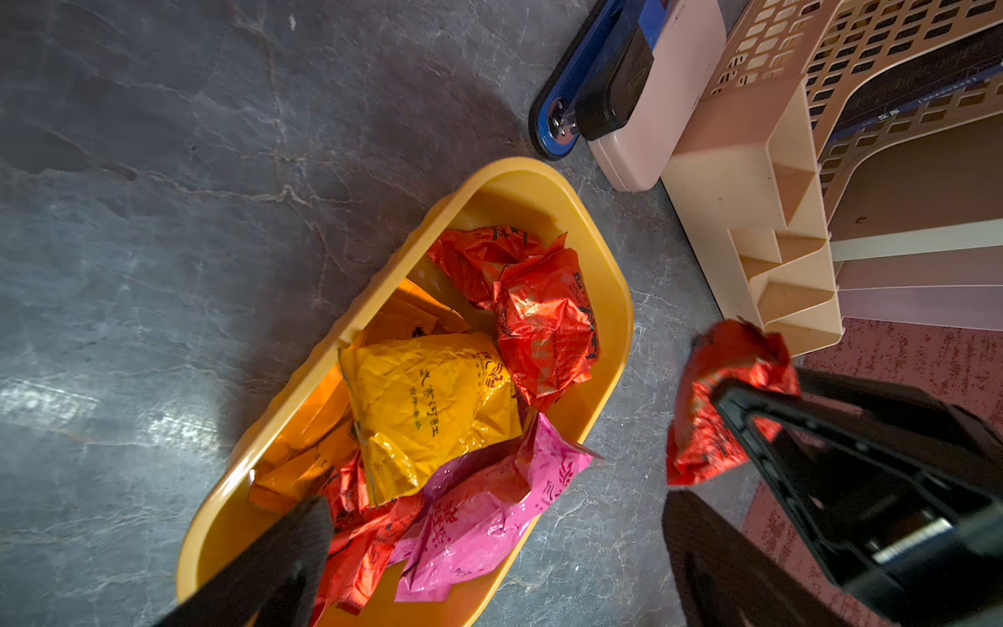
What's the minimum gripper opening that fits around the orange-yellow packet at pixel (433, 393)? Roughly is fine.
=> 2 in, roughly.
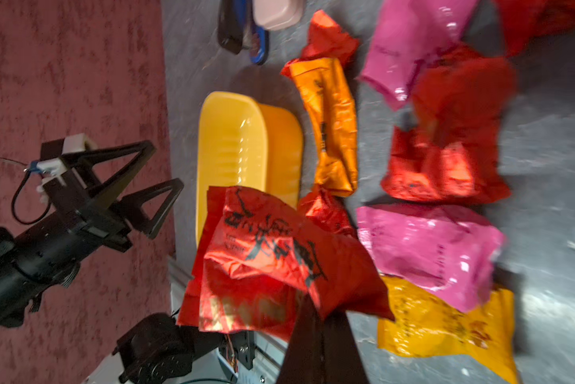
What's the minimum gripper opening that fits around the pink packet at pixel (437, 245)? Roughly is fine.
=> 2 in, roughly.
